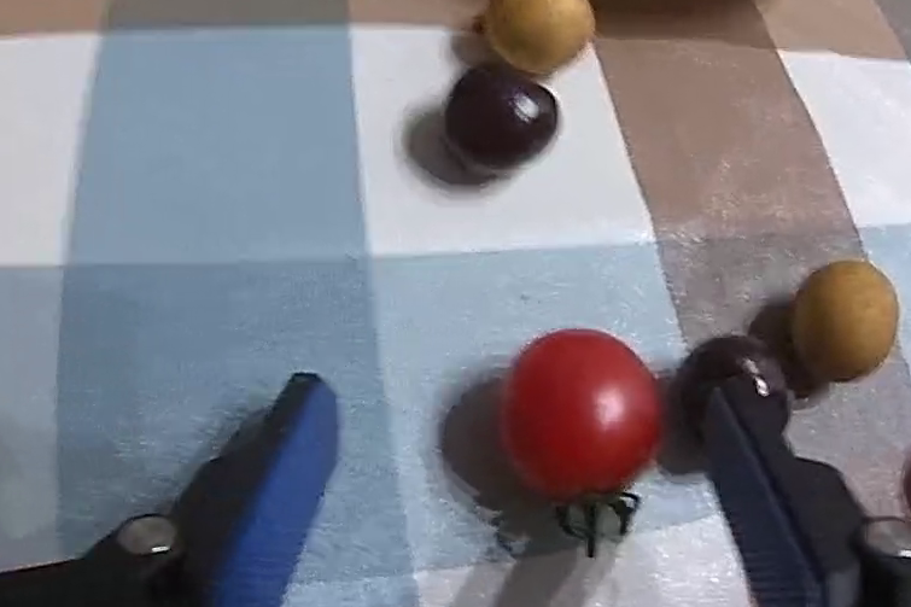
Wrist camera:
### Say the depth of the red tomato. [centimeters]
13.2 cm

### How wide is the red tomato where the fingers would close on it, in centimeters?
3.2 cm

